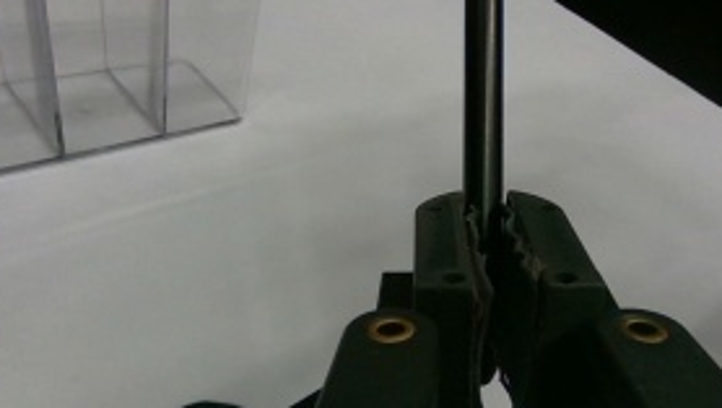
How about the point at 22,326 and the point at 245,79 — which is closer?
the point at 22,326

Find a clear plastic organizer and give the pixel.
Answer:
(76, 40)

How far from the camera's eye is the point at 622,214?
311 millimetres

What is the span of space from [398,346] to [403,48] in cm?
35.7

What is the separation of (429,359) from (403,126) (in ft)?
0.880

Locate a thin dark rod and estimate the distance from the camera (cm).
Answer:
(481, 68), 9.2 cm

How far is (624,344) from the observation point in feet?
0.207

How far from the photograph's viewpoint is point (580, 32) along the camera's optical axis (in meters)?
0.521

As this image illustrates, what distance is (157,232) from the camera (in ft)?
0.742

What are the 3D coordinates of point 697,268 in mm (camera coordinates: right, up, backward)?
(186, -36, -291)

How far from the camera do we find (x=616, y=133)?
0.384 metres

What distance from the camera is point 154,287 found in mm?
207

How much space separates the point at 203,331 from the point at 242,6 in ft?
0.447

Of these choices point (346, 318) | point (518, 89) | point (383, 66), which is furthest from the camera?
point (518, 89)

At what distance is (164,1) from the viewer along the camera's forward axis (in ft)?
0.736

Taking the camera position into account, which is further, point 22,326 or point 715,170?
point 715,170

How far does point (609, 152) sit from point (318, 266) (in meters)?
0.233

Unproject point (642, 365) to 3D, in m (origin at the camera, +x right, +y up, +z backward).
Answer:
(0.031, -0.018, -0.059)

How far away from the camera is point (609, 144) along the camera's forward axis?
0.370m
